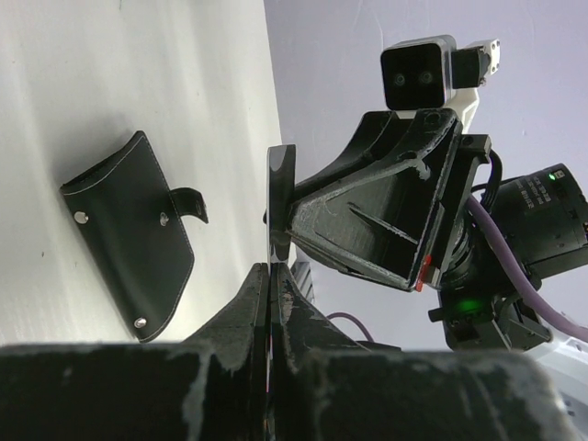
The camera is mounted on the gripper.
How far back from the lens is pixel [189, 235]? About 12.3in from the camera.
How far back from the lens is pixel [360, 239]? About 7.6in from the camera.
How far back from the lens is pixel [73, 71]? About 8.0in from the camera.
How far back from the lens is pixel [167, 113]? About 11.5in from the camera.
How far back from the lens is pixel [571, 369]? About 13.1in from the camera.
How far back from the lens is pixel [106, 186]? About 7.8in from the camera.
